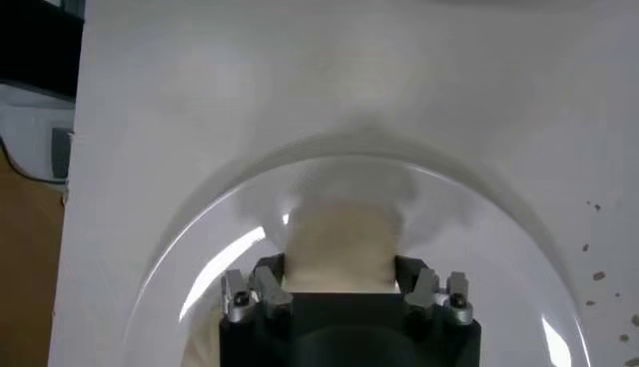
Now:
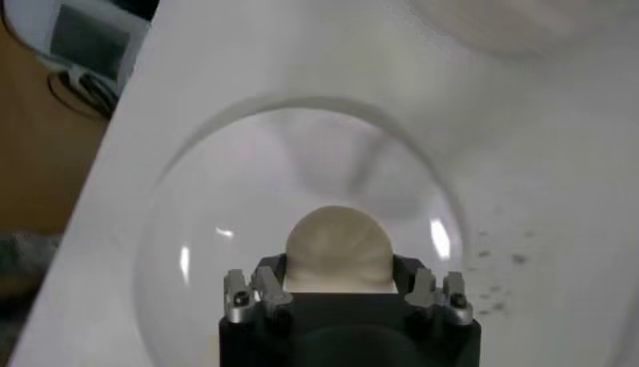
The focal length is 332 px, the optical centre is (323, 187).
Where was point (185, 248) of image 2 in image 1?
out of view
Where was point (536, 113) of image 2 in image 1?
[598, 55]
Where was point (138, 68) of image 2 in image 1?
[74, 185]
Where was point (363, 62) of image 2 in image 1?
[339, 77]
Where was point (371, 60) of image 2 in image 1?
[348, 71]
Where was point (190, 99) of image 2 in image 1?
[143, 200]
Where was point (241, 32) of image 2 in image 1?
[178, 98]
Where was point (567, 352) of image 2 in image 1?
out of view
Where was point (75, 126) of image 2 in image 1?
hidden
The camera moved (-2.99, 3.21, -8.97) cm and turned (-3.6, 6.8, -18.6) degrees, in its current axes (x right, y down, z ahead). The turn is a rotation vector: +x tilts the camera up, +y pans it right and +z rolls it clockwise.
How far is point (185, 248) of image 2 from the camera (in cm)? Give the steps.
Same point in image 1: out of view, so can't triangulate
Depth by eye ≈ 32.4 cm
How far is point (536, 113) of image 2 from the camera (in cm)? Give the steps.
Same point in image 1: (598, 55)
Lens distortion: small
With the camera's turn undone = (598, 55) rotated by (3.6, -6.8, 18.6) degrees = (570, 127)
Disparity in x = 570 − 536 = 34 px
Pixels from centre = 570 − 323 = 247 px
Depth = (focal length × move right − pixels from centre × move ahead) / disparity = (332 × (-2.99) − 247 × (-8.97)) / 34 = (-992.68 − (-2215.59)) / 34 = 1222.91 / 34 = 36.0 cm
